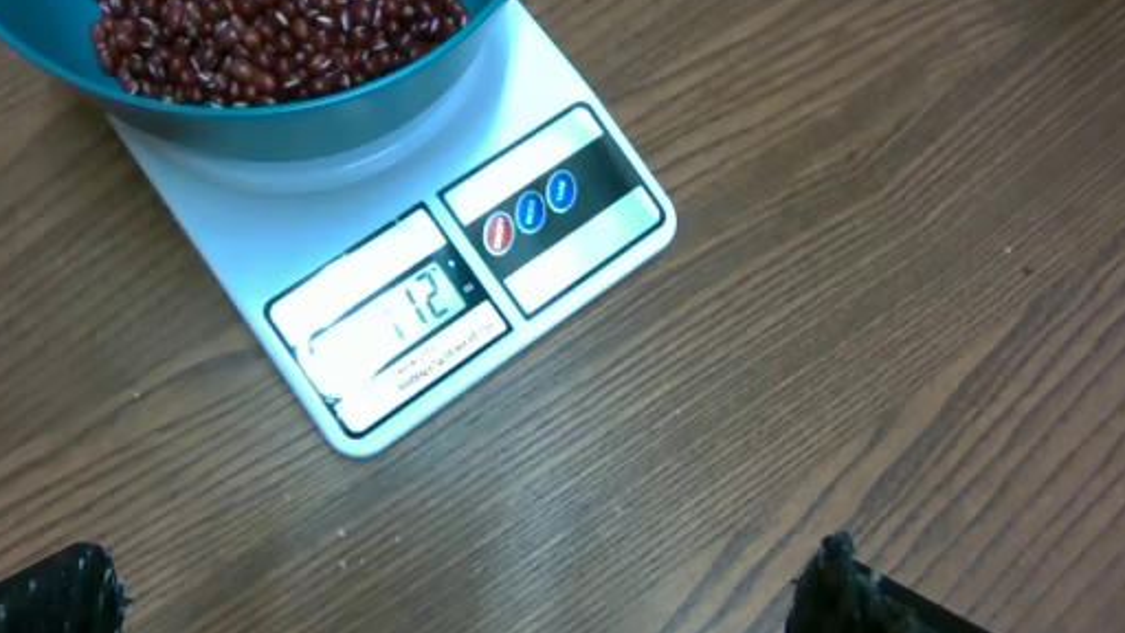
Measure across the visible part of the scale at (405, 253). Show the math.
Physical size: about 15.1 cm
Edge pixels: (231, 297), (570, 64)
Apparent size = sqrt((570 - 231)^2 + (297 - 64)^2) = 411 px
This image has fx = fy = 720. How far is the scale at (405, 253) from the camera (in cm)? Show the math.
Depth = focal length * physical size / apparent size = 720 * 15.1 / 411 = 26.5 cm
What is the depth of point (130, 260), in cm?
26.2
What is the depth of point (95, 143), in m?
0.271
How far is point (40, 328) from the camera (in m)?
0.254
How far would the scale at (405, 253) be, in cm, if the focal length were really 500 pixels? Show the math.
Depth = focal length * physical size / apparent size = 500 * 15.1 / 411 = 18.4 cm
